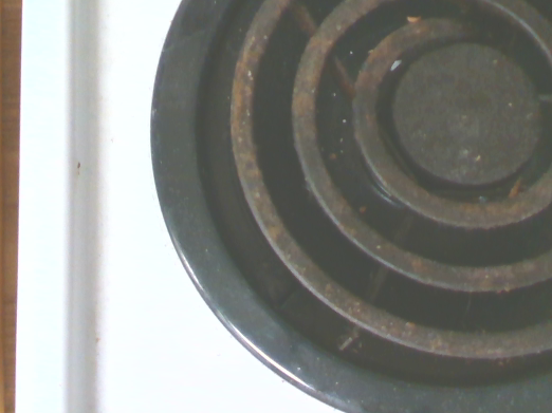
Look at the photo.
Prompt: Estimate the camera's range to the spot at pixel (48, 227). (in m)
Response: 0.201 m

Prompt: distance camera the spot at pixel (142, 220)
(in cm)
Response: 20.2 cm

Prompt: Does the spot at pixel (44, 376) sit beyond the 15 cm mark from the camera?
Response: yep

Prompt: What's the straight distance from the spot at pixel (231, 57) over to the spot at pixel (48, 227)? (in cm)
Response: 8.4 cm

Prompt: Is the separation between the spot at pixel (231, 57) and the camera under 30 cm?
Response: yep

